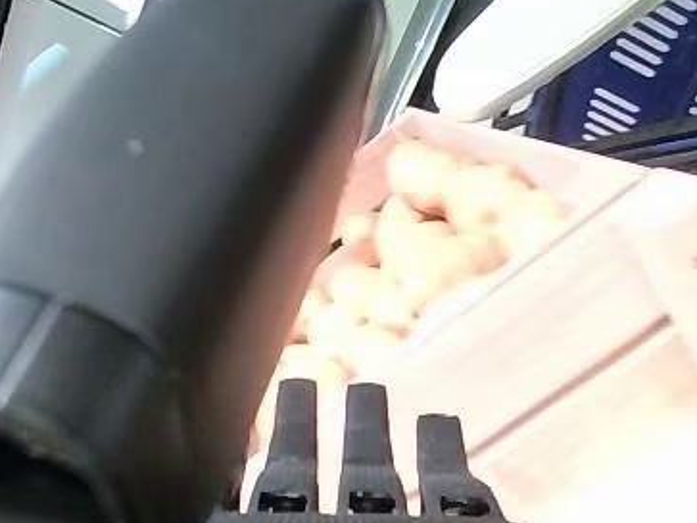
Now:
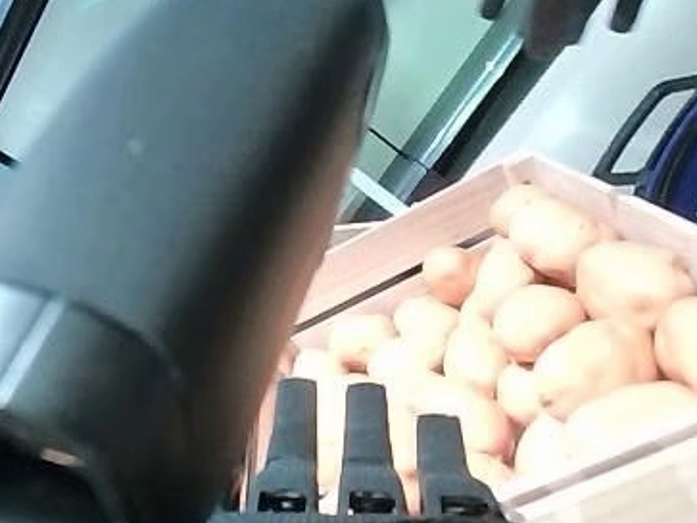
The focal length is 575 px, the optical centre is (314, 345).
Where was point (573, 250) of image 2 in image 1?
[438, 186]
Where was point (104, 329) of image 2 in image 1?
on the gripper
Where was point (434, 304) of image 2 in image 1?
[360, 268]
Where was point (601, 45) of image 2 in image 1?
[515, 5]
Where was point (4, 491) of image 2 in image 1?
on the gripper
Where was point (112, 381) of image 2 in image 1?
on the gripper
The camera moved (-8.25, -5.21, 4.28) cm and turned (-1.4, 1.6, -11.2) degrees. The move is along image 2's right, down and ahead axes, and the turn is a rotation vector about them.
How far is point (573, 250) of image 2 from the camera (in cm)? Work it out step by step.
Same point in image 1: (438, 186)
Lens distortion: small
With the camera's turn undone = (438, 186) rotated by (1.4, -1.6, 11.2) degrees = (452, 198)
Shift in x = 452 − 573 = -121 px
Pixels from centre = 452 − 314 = 138 px
Depth = (focal length × move right − pixels from centre × move ahead) ÷ shift = (575 × (-8.25) − 138 × 4.28) ÷ (-121) = (-4743.75 − 590.64) ÷ (-121) = -5334.39 ÷ (-121) = 44.1 cm
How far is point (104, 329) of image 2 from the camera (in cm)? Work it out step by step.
Same point in image 1: it moves with the camera, so can't triangulate
Depth ≈ 5.1 cm
